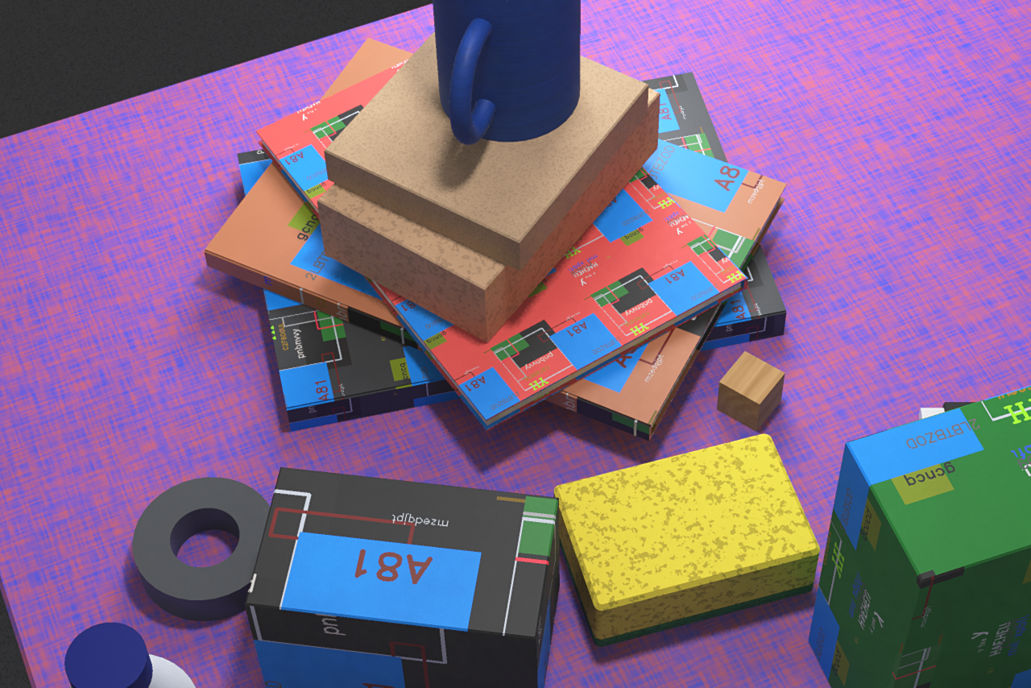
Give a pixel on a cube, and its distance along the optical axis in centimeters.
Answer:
(750, 391), 96.9 centimeters

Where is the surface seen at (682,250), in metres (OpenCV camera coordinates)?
(0.082, -0.046, 0.999)

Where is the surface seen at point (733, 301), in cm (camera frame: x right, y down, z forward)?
(10.8, -2.1, 100.7)

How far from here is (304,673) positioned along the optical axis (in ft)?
2.902

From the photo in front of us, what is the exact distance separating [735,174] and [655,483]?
0.649 feet

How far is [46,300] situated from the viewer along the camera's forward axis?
104.1cm

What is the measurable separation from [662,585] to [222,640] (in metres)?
0.201

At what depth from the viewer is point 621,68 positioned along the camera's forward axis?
3.718 ft

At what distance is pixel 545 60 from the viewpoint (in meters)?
0.923

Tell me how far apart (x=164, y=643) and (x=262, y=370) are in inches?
6.17

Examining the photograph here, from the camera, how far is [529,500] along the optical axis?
87.1 centimetres

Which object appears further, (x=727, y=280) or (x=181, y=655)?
(x=727, y=280)

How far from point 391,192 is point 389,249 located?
0.091 feet

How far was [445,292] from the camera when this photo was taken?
0.958 m

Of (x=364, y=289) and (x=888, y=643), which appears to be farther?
(x=364, y=289)

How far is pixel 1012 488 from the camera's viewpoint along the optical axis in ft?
2.530

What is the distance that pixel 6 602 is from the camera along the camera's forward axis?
93.5 centimetres

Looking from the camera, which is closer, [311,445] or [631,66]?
[311,445]
